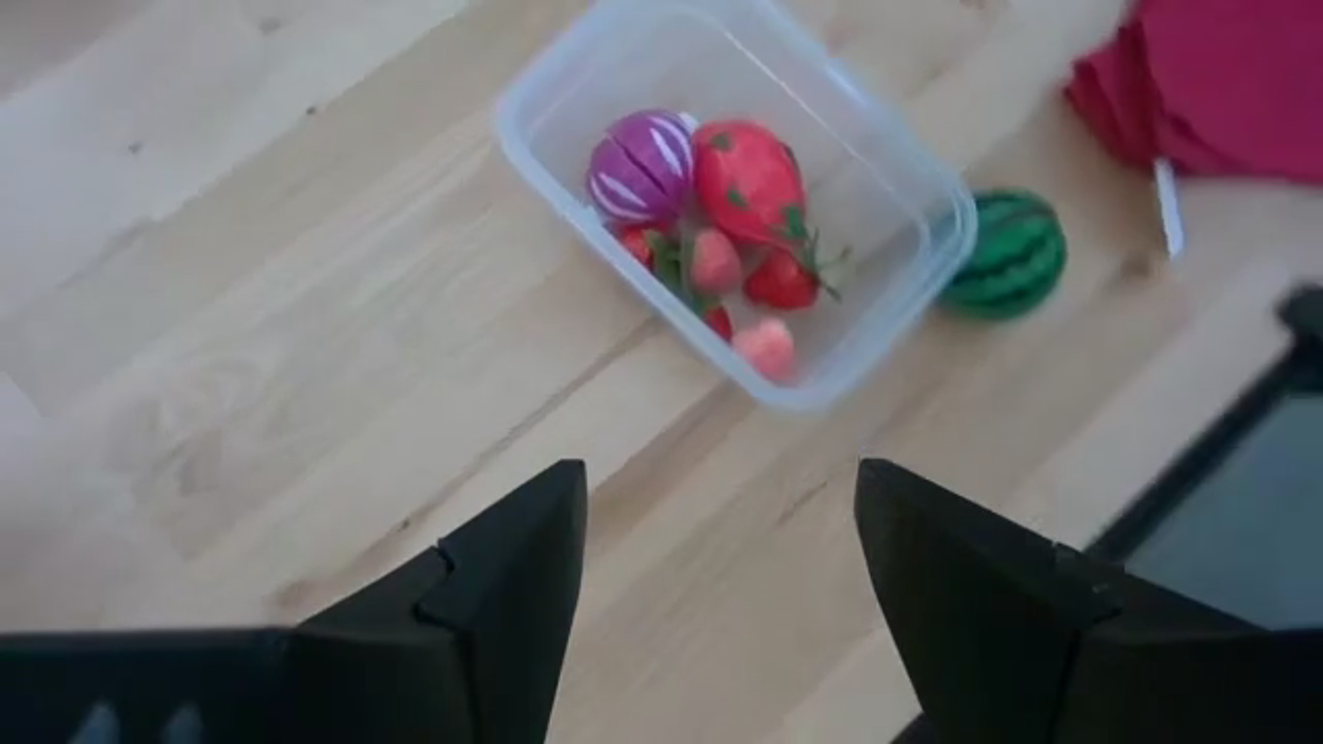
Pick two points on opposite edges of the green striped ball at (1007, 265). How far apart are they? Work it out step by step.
Real size: about 5.6 cm
Opposite edges: (990, 316), (1033, 195)
Apparent size = sqrt((1033 - 990)^2 + (316 - 195)^2) = 128 px
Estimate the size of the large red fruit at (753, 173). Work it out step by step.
Real size: about 5.5 cm
Opposite edges: (753, 122), (753, 244)
Apparent size = 244 - 122 = 122 px
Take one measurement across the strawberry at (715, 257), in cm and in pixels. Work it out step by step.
Real size: about 3.0 cm
Opposite edges: (715, 230), (715, 294)
Apparent size = 294 - 230 = 64 px
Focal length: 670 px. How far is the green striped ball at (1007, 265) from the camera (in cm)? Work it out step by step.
Depth = focal length * real size / apparent size = 670 * 5.6 / 128 = 29.3 cm
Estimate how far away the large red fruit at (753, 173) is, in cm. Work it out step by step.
Depth = focal length * real size / apparent size = 670 * 5.5 / 122 = 30.2 cm
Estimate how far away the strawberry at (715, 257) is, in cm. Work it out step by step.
Depth = focal length * real size / apparent size = 670 * 3.0 / 64 = 31.4 cm
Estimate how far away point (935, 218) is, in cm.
27.4
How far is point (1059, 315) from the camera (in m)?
0.351
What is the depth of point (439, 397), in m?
0.320
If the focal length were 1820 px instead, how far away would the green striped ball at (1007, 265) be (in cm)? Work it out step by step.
Depth = focal length * real size / apparent size = 1820 * 5.6 / 128 = 79.6 cm
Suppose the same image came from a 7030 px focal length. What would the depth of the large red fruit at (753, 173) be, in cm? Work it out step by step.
Depth = focal length * real size / apparent size = 7030 * 5.5 / 122 = 316.9 cm
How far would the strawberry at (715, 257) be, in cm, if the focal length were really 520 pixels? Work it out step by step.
Depth = focal length * real size / apparent size = 520 * 3.0 / 64 = 24.4 cm
